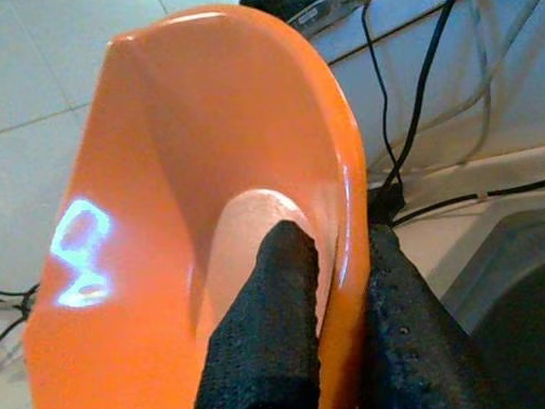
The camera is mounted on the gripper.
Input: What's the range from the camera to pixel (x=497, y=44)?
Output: 38 cm
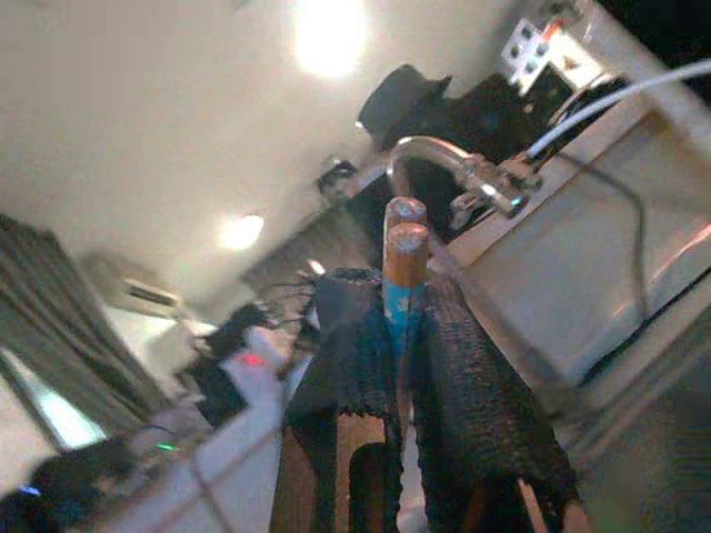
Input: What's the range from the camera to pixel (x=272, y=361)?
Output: 53 cm
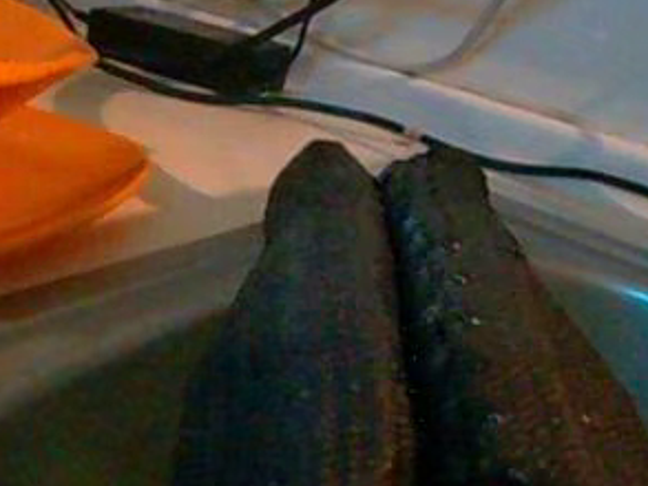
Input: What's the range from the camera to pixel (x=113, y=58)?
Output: 58 cm
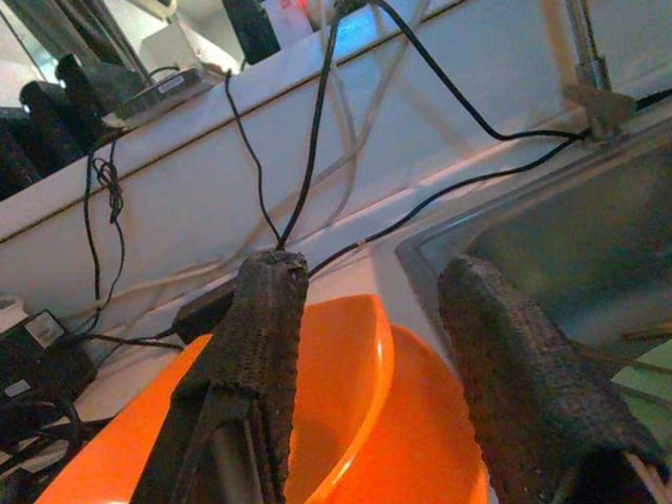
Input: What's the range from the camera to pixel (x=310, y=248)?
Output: 53 cm
